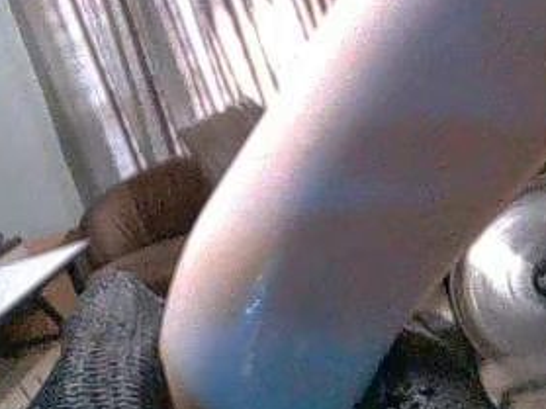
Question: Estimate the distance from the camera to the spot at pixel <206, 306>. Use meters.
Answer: The camera is 0.072 m from the spot at pixel <206, 306>.

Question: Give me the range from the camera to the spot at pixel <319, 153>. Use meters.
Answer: About 0.070 m.

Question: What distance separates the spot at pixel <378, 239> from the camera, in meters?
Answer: 0.069 m or so.

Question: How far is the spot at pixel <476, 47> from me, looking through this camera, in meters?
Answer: The depth is 0.068 m.

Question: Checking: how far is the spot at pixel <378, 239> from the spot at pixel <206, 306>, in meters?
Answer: Around 0.016 m, point to point.

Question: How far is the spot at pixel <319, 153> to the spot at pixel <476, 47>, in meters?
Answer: Looks like 0.015 m.

